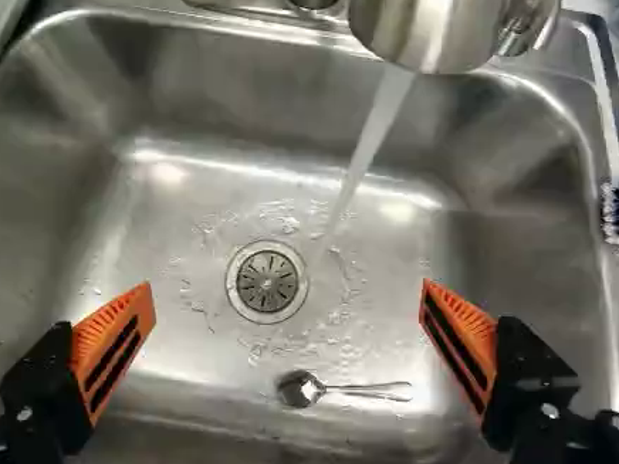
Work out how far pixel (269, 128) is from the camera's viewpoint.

roughly 43.0 cm

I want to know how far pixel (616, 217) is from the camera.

roughly 28.3 cm

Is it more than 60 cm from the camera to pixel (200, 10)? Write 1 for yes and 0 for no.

0

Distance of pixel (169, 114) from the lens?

roughly 42.1 cm

